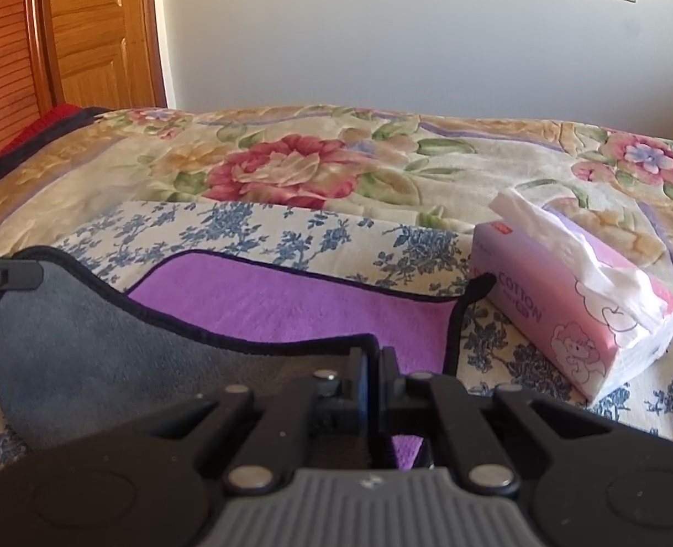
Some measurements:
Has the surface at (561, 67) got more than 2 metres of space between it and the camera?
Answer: no
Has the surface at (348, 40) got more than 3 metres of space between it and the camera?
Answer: no
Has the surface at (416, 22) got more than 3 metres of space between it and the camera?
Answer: no
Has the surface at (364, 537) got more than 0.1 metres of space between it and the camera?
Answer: no
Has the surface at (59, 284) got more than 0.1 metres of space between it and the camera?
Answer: yes
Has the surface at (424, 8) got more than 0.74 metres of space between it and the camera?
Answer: yes
